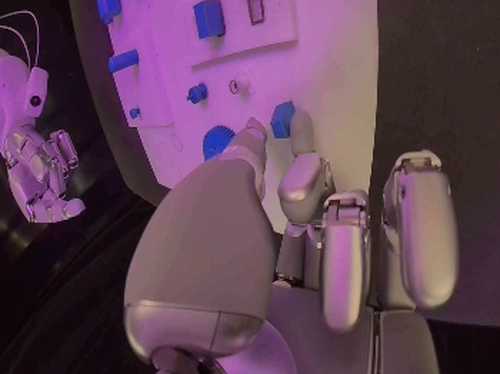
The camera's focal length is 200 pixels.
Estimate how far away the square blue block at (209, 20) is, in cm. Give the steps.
True size ≈ 2.3 cm
Endpoints: (205, 0), (212, 35)
Size in the image = sqrt((212 - 205)^2 + (35 - 0)^2) = 36 px
Depth = focal length * true size / size in the image = 200 * 2.3 / 36 = 12.8 cm
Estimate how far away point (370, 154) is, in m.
0.13
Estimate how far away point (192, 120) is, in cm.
22.1
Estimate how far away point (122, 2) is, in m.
0.18
